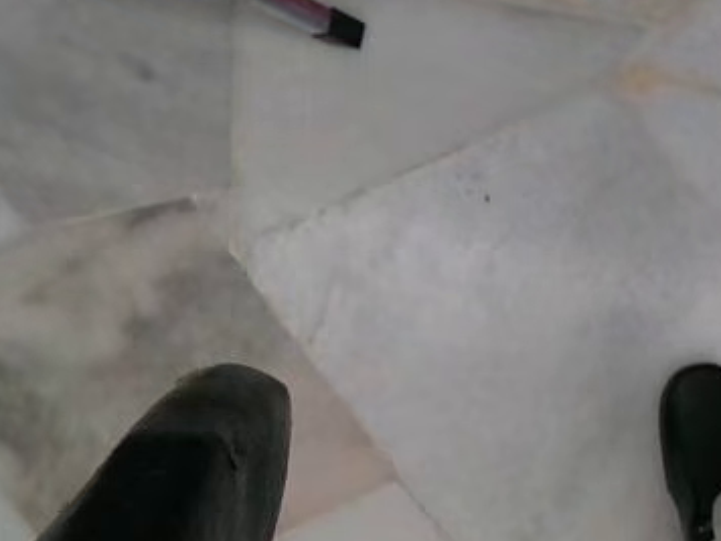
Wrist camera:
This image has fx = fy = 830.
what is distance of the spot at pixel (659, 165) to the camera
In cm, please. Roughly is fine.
Approximately 62 cm

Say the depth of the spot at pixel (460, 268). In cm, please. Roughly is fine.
Approximately 66 cm

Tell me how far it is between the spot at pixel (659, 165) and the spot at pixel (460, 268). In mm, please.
Approximately 173 mm

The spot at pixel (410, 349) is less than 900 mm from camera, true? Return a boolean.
True

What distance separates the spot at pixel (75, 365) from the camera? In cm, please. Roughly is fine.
Approximately 75 cm

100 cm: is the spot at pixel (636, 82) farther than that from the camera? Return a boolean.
False

